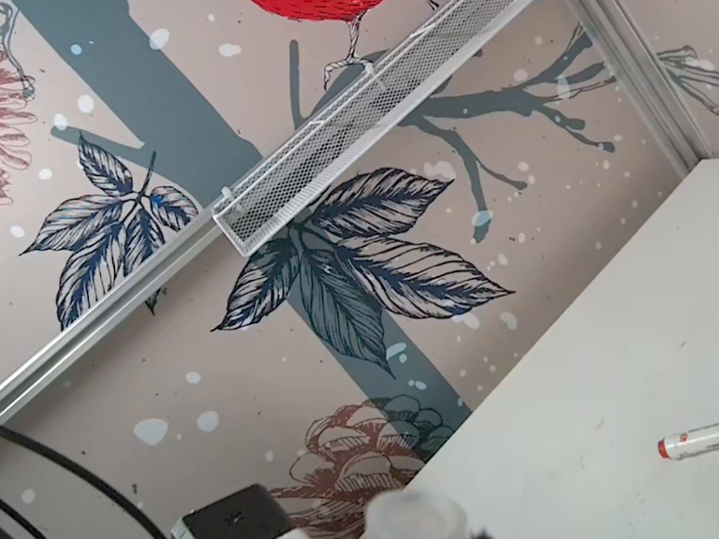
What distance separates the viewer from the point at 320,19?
2.442ft

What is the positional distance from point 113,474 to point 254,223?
320 millimetres

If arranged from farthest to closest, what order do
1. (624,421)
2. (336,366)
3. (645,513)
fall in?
(336,366) → (624,421) → (645,513)

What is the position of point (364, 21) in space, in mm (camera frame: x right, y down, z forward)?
(8, -286, 755)

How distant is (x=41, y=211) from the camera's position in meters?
0.707

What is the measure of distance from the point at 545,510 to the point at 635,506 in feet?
0.292

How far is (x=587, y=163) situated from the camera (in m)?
0.835

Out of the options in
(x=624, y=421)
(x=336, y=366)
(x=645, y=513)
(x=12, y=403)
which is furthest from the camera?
(x=336, y=366)

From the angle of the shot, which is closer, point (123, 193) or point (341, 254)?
point (123, 193)

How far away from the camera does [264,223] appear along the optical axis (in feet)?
2.153

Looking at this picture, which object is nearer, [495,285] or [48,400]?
[48,400]

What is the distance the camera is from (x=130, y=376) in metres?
0.743

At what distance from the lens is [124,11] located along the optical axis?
2.299 feet

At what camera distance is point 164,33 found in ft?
2.335

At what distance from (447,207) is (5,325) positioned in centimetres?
51.0

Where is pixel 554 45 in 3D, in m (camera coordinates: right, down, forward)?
(0.264, -0.283, 0.807)

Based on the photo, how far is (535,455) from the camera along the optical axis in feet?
2.049

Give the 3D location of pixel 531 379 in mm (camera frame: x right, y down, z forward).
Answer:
(201, 117, 727)

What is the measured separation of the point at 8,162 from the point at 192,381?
295mm

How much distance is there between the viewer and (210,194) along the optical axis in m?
0.741

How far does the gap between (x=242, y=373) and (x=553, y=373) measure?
0.359 metres

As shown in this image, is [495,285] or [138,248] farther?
[495,285]

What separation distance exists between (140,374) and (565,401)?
46.6 cm
